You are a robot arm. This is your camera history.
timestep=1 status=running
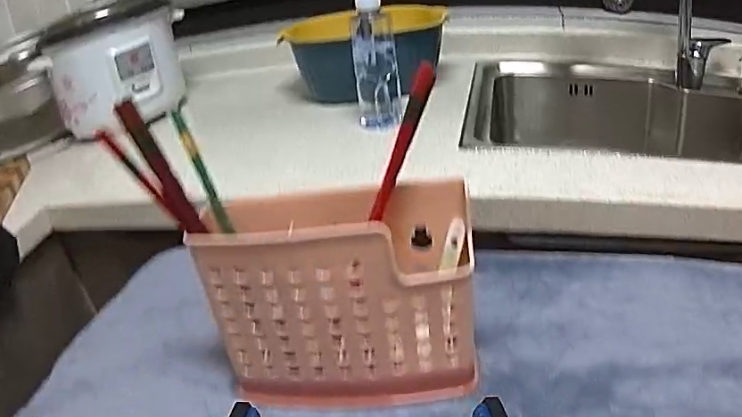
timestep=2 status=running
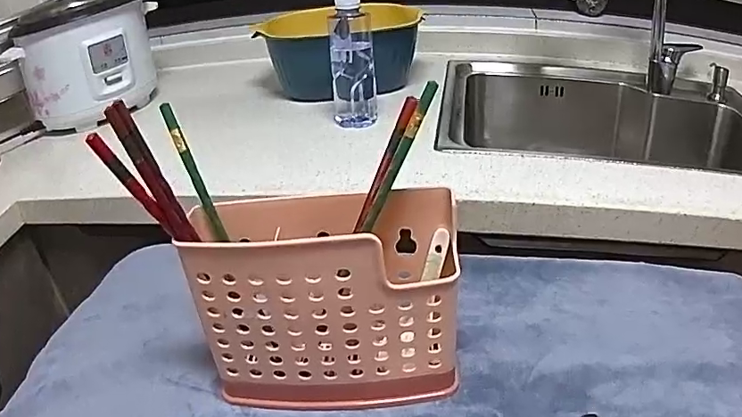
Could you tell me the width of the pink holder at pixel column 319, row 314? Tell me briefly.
Maybe 17.8 cm.
